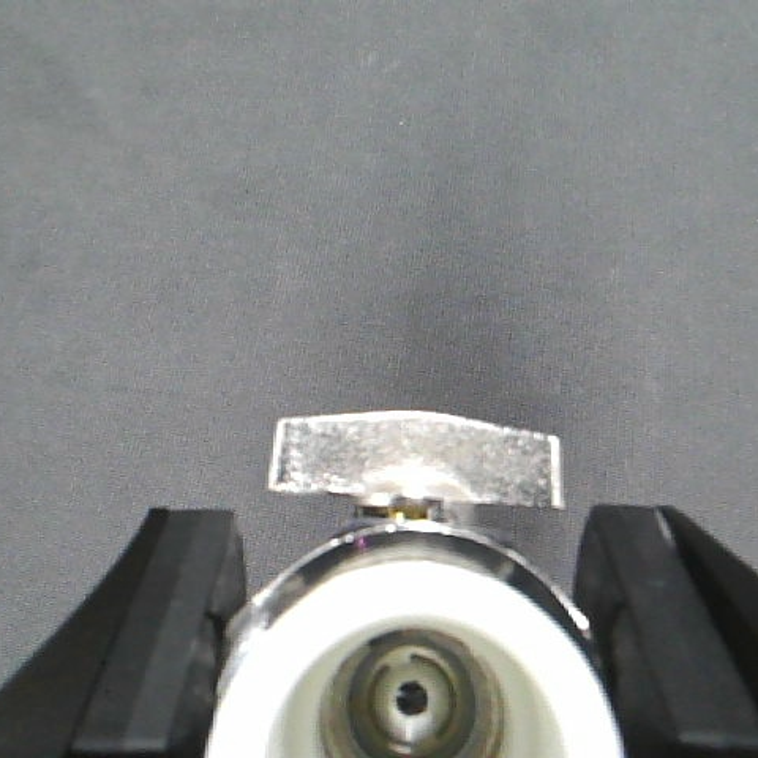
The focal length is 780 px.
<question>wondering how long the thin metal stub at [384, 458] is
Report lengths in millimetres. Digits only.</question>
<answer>51</answer>
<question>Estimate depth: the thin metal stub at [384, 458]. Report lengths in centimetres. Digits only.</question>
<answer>13.0</answer>
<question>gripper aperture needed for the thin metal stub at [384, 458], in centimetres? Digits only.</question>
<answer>1.5</answer>
